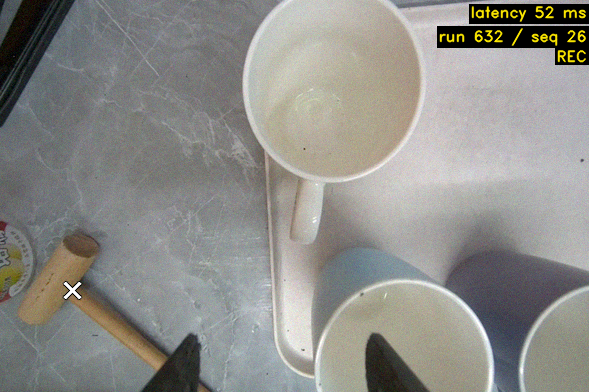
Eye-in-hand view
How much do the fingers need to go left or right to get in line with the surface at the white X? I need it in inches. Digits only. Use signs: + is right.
-6.9

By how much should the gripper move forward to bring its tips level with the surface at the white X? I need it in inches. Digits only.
4.4

